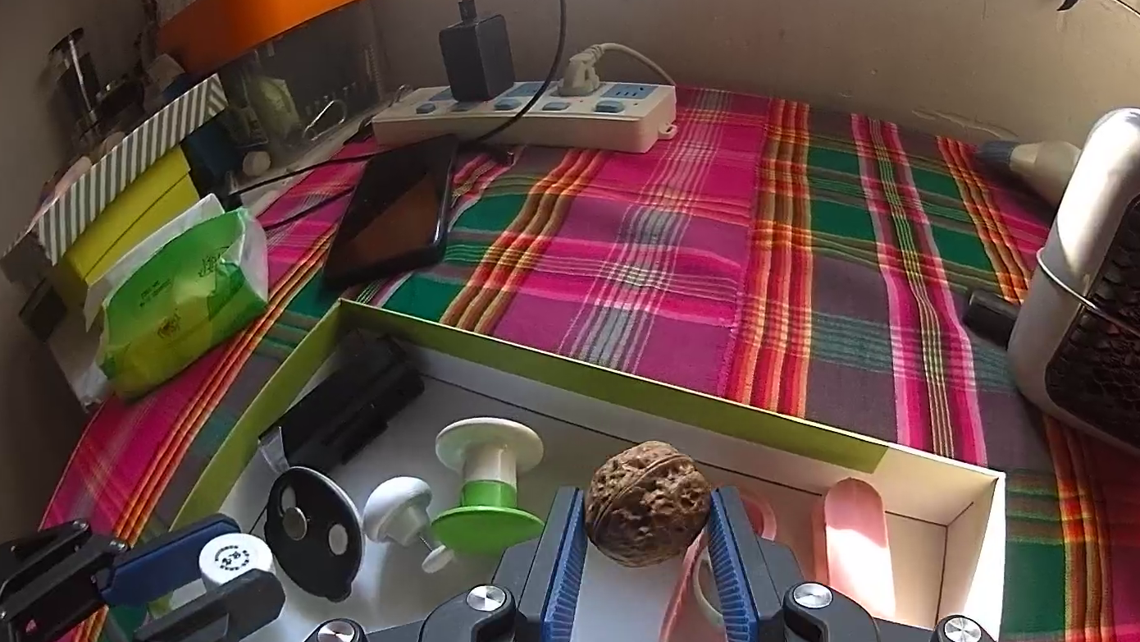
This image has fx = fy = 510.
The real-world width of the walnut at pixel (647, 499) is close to 2.7 centimeters.
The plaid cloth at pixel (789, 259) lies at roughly 23.2 centimeters from the camera.
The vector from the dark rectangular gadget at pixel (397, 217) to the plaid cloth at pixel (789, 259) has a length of 21.9 centimeters.
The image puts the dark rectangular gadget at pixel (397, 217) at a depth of 26.2 centimeters.
